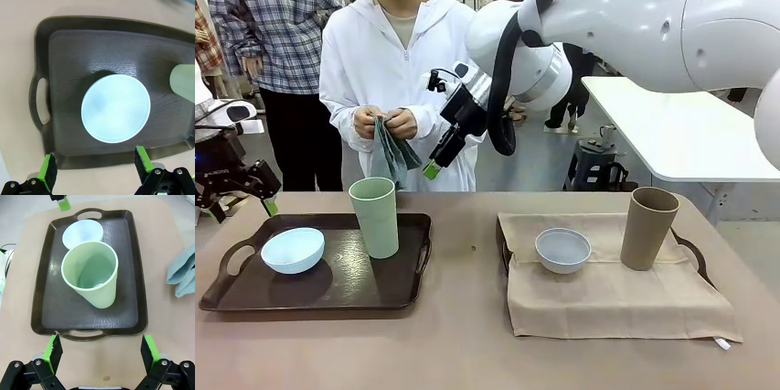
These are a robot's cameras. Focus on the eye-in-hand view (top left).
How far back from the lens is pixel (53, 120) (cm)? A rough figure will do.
27 cm or so.
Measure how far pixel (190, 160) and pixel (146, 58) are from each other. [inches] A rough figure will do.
They're about 18 in apart.
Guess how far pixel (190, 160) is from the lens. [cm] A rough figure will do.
46 cm.
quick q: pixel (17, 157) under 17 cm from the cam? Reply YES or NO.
NO.
